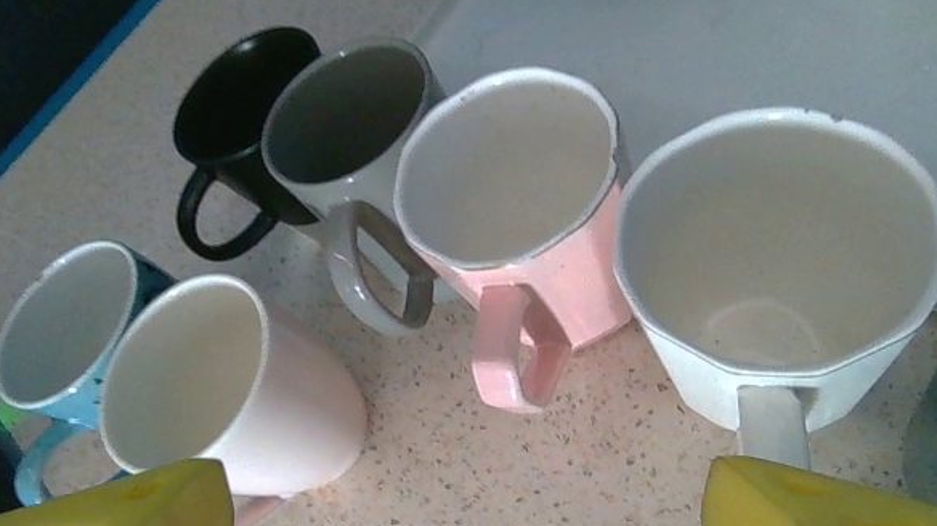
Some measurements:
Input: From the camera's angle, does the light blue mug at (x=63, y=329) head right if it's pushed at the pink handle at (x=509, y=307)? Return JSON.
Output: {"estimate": "yes"}
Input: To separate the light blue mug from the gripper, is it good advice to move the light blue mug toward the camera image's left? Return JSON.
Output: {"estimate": "yes"}
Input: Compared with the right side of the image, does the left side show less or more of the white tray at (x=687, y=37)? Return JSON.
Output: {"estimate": "less"}
